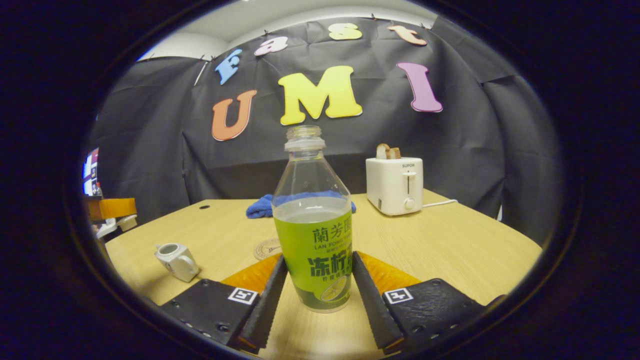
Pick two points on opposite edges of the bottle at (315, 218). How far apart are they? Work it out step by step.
Physical span ≈ 5.8 cm
Edge pixels: (276, 227), (352, 210)
Span in the image = √((352 − 276)² + (227 − 210)²) = 78 px
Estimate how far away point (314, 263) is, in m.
0.106
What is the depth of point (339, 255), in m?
0.111
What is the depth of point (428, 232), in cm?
27.3
